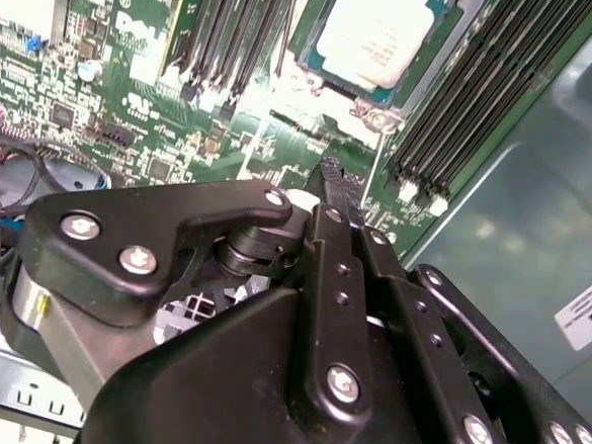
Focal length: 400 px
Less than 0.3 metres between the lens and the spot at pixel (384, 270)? yes
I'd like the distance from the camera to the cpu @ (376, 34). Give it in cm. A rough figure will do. Roughly 18 centimetres.
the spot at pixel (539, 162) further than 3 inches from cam yes
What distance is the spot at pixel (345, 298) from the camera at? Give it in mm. The depth is 84 millimetres.
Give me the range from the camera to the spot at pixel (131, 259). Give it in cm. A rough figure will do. It's about 7 centimetres away.
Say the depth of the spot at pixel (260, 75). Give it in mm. Its depth is about 203 millimetres.
